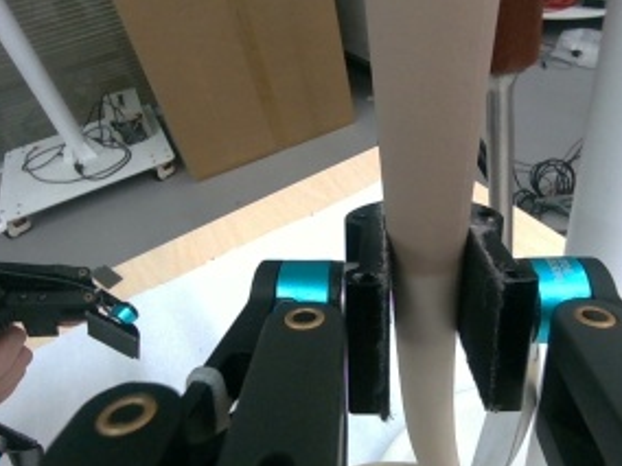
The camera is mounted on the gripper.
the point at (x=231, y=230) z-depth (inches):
24.5
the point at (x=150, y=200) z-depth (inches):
76.0
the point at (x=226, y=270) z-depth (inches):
21.5
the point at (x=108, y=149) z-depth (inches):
83.5
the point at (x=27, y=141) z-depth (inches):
94.0
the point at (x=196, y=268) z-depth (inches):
22.9
